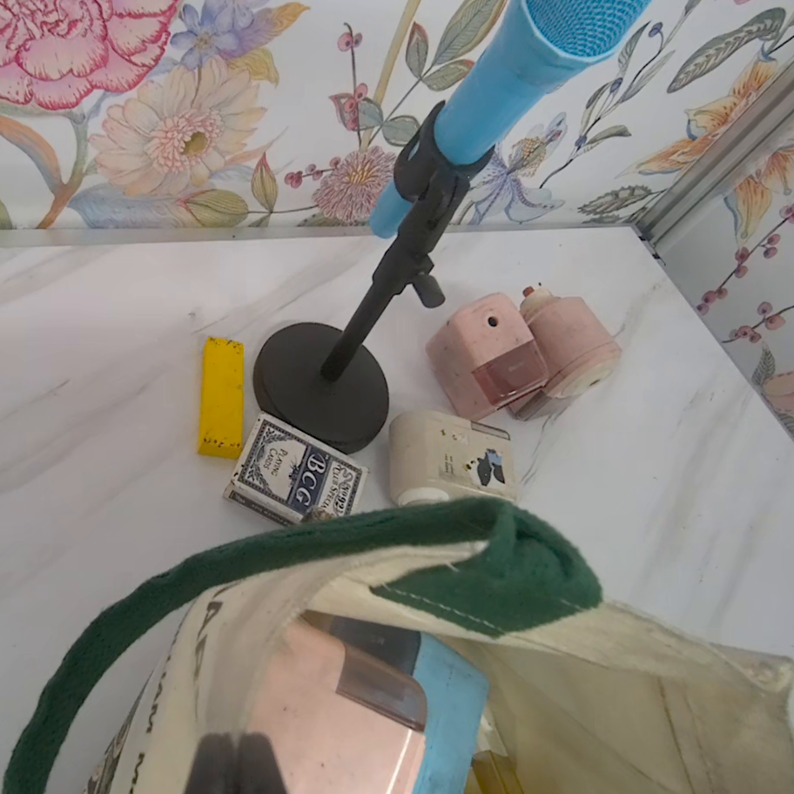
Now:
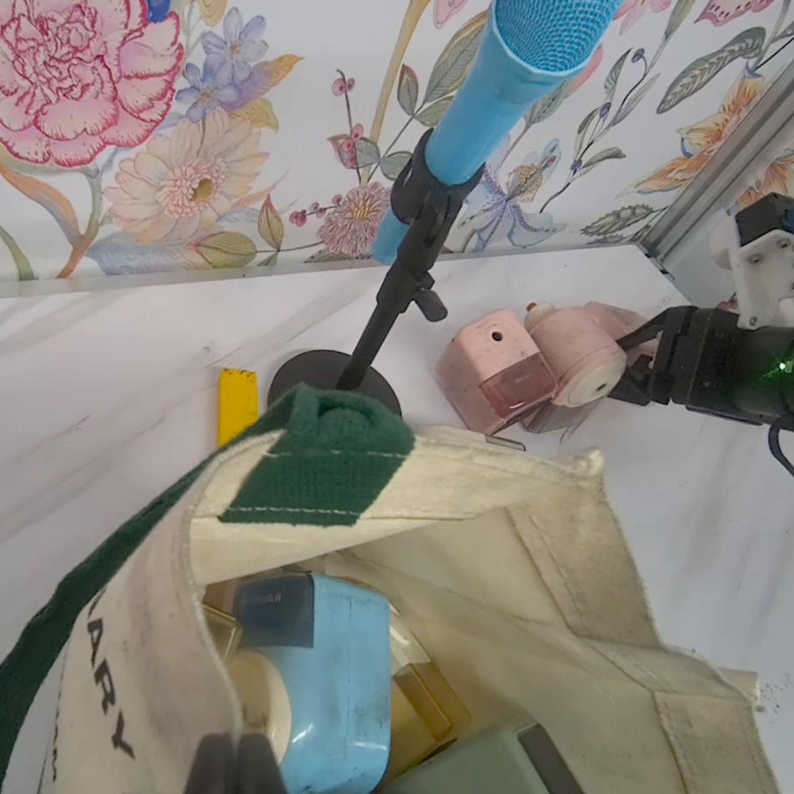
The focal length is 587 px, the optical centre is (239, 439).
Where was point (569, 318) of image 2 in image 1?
[570, 310]
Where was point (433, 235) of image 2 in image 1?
[436, 217]
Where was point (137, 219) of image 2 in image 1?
[125, 171]
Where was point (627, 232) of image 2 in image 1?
[623, 212]
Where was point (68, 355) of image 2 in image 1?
[47, 315]
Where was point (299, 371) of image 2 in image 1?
[288, 344]
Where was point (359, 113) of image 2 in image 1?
[364, 72]
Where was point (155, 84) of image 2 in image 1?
[149, 24]
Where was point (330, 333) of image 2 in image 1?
[320, 304]
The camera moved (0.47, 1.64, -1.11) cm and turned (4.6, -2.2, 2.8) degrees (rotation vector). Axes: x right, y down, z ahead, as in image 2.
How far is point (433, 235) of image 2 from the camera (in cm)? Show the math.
In image 1: (436, 217)
Lens distortion: small, but non-square pixels can throw off triangulation
Depth ≈ 33.6 cm
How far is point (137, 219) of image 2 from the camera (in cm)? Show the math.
In image 1: (125, 171)
Lens distortion: small, but non-square pixels can throw off triangulation
Depth ≈ 50.3 cm
